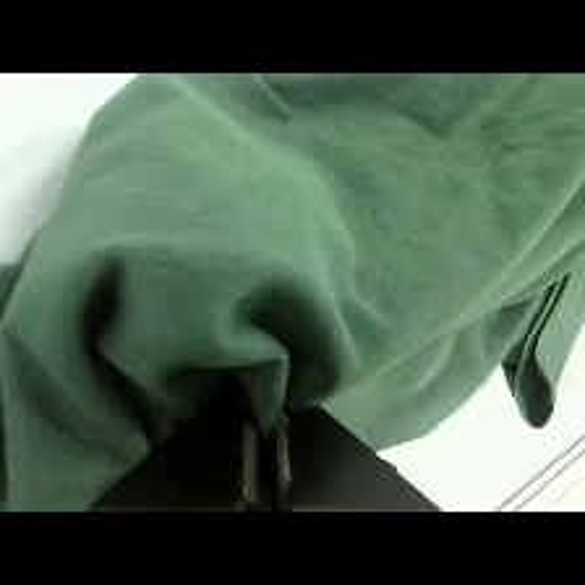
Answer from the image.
What's the camera's distance to point (453, 474), in inches? Format: JSON Answer: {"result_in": 13.8}
What's the depth of point (37, 168) in this frame, in inches? Format: JSON Answer: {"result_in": 6.8}
Which of these is closer to the viewer: point (560, 453) or point (71, 158)? Format: JSON Answer: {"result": "point (71, 158)"}
Work out whether point (547, 489) or point (442, 442) is the more distant one. Format: JSON Answer: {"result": "point (547, 489)"}
Camera-to-point (573, 364) range, in inches? Format: JSON Answer: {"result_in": 15.7}
